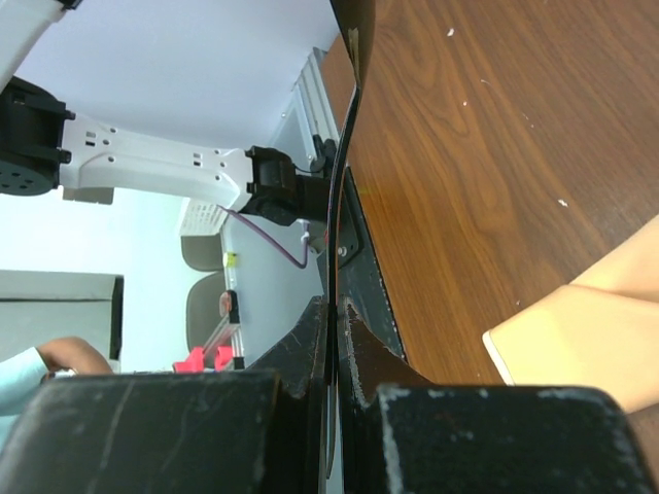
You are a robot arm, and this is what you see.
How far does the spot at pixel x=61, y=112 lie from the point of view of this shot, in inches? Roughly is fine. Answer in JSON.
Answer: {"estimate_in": 15}
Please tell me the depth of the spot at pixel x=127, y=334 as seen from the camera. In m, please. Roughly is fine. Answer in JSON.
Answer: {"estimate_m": 2.32}
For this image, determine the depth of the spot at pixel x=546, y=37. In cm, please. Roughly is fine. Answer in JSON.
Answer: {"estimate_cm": 33}
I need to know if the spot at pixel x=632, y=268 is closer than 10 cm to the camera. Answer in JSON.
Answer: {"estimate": false}
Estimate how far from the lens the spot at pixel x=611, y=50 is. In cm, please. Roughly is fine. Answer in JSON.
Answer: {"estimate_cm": 29}
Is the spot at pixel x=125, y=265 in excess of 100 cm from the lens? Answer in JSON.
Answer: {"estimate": true}
